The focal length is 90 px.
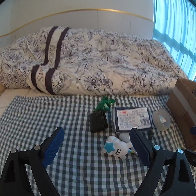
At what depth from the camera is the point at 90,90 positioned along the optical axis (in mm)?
374

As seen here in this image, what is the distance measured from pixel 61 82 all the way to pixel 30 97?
0.629 feet

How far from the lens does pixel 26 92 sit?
43.5 cm

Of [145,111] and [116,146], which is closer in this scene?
[116,146]

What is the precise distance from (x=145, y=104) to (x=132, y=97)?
64 mm

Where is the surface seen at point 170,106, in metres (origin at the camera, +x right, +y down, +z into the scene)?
(0.331, 0.032, 0.326)

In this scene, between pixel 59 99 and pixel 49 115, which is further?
pixel 59 99

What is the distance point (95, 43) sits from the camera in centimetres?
56.9

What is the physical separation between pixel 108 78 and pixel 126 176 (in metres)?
0.358

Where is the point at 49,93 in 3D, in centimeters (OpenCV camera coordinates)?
(-23.0, -2.2, 39.8)

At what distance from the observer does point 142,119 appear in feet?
0.803

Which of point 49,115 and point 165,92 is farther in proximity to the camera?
point 165,92

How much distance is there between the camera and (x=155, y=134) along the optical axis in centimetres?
25.8

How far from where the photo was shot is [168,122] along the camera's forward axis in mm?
270

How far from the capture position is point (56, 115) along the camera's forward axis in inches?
12.58

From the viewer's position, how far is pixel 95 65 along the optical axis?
0.461 m

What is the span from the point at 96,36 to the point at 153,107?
60.0cm
